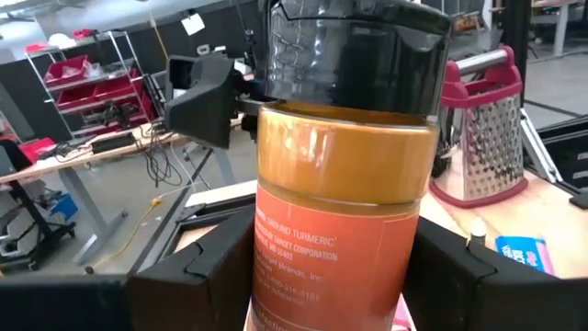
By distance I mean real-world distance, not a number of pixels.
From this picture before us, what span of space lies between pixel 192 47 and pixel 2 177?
3120 millimetres

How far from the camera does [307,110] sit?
69mm

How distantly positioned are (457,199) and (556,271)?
182 millimetres

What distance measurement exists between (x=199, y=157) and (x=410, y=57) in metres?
3.890

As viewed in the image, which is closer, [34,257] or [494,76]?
[494,76]

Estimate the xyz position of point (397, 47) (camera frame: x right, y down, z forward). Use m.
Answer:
(0.021, -0.025, 0.061)

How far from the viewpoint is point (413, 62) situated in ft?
0.206

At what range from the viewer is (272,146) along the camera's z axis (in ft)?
0.228

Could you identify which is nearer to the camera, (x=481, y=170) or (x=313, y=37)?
(x=313, y=37)

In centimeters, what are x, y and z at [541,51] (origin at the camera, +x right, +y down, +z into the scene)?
(357.2, -169.2, 428.4)

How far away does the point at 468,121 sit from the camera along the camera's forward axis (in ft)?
1.555

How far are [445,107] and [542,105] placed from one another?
3.003 meters

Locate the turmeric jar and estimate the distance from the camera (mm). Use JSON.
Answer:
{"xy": [340, 184], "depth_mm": 64}

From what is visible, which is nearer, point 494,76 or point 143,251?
point 494,76

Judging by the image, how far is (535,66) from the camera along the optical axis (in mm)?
3968

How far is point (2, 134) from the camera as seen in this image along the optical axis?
2054 millimetres

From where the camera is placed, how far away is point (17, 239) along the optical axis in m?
2.208

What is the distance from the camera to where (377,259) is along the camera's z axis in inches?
2.72
